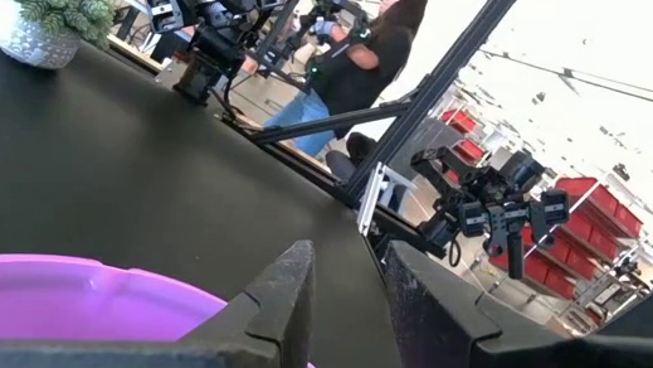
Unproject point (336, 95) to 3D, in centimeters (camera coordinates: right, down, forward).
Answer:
(4.7, -43.2, 199.8)

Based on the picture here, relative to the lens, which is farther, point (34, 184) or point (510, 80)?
point (510, 80)

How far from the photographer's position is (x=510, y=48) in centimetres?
440.3

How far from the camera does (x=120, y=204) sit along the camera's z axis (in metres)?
0.373

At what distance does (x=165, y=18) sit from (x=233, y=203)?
26.3 centimetres

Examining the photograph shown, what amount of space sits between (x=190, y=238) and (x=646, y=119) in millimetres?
4700

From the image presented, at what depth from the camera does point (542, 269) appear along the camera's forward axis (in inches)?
171.19

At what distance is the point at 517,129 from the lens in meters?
4.399

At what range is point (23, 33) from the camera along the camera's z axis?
17.89 inches

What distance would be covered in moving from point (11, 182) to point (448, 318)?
0.364 metres

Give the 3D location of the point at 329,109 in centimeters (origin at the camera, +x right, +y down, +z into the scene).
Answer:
(1.1, -37.0, 202.9)

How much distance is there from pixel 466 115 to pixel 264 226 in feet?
14.758

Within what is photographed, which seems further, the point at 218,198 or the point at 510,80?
the point at 510,80

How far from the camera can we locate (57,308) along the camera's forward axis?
0.129 meters

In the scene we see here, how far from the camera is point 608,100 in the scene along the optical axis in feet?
13.081

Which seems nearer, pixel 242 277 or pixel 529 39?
pixel 242 277

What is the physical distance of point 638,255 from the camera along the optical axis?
3996mm
